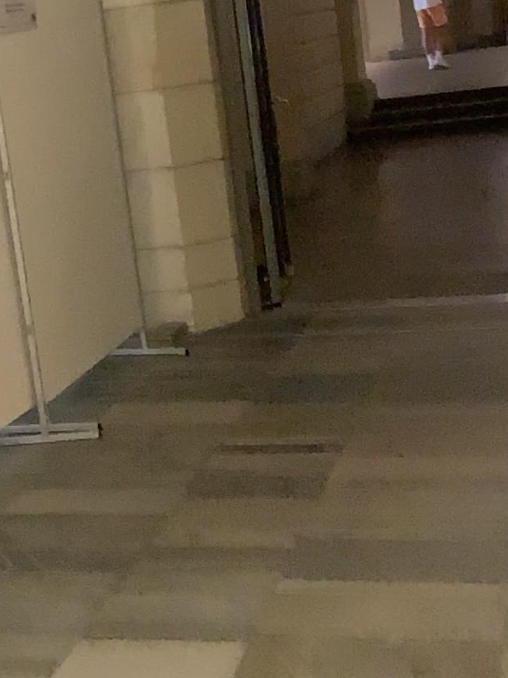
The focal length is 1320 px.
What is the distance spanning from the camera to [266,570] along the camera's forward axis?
373cm

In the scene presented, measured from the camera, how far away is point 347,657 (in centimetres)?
321

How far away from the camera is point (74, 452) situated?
489 centimetres

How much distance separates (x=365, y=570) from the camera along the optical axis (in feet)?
12.0
